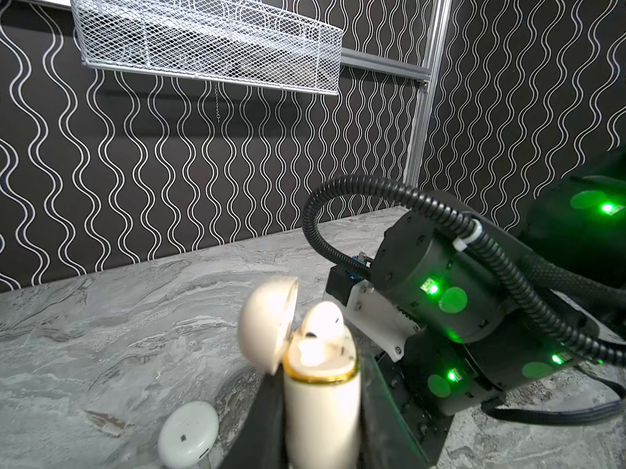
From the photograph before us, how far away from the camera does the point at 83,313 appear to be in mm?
397

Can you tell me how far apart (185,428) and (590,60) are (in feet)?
2.913

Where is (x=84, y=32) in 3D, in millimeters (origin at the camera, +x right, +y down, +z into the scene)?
(-273, -227, 316)

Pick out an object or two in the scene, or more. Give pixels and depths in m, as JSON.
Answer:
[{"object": "cream oval charging case", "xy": [321, 405], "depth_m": 0.068}, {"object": "domed lid", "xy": [267, 325], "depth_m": 0.077}]

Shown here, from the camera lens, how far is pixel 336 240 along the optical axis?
2.107 ft

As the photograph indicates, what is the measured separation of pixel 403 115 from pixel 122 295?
84.1 centimetres

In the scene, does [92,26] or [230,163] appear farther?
[230,163]

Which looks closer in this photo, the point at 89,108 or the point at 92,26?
the point at 92,26

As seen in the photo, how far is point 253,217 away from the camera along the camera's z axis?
0.657 m

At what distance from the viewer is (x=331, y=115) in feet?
2.233

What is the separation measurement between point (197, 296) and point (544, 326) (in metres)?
0.437

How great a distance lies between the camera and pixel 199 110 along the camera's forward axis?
1.700 feet

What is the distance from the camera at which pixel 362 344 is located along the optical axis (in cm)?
25.6

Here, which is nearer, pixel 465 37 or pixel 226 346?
pixel 226 346

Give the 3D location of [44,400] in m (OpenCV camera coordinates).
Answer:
(-0.273, 0.157, 0.292)

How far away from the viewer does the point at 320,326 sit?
83 mm

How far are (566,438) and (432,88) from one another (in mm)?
832

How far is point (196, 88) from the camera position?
50.4 centimetres
